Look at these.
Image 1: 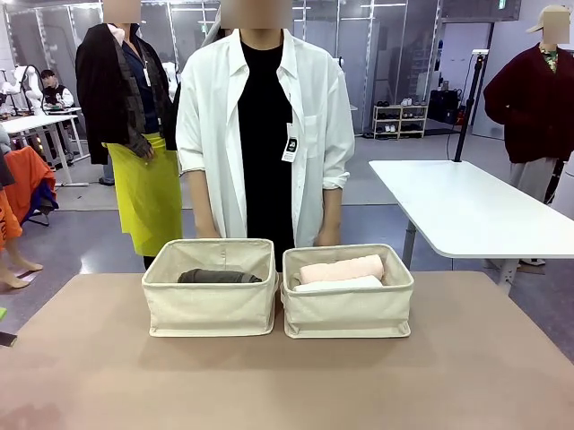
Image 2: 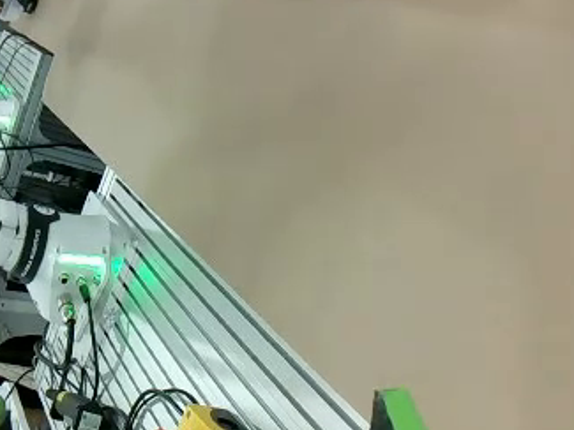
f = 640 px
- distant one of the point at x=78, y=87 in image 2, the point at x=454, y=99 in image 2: the point at x=78, y=87 in image 2
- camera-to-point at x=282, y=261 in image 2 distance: 43.8 centimeters
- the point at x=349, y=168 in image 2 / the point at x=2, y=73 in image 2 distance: 245.0 centimeters
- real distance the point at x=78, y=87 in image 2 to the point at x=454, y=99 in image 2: 69.3 centimeters
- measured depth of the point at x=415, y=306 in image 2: 34.1 centimeters
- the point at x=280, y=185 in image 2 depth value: 46.1 centimeters
